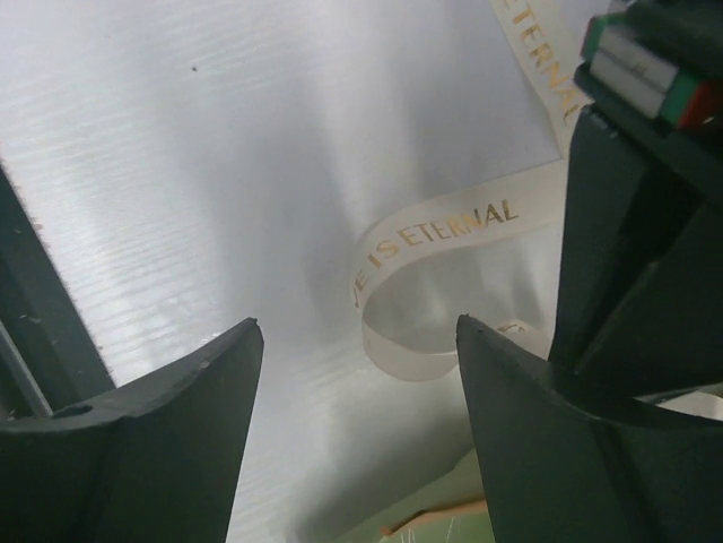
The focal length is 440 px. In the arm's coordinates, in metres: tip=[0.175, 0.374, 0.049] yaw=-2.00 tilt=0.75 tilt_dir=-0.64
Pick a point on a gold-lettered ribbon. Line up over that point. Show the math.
Gold-lettered ribbon: pixel (446, 221)
Going straight down, the gripper lands at: (343, 306)
Gap right in the image: about 0.044 m
Gap up in the image: about 0.034 m
Image right, in the arm's axes = (cos(yaw), sin(yaw)) = (cos(-2.00), sin(-2.00)) = (-0.416, -0.909)
Image up, in the arm's axes = (-sin(yaw), cos(yaw)) = (0.909, -0.416)
Move = gap right * image right + gap up * image up = 0.044 * (-0.416, -0.909) + 0.034 * (0.909, -0.416) = (0.013, -0.054) m
Target = tip + move = (0.175, 0.374) + (0.013, -0.054) = (0.188, 0.320) m
Distance to move = sqrt(0.013^2 + (-0.054)^2) = 0.056 m
Lined up before the move (within 0.02 m)? 0.056 >= 0.02, so no
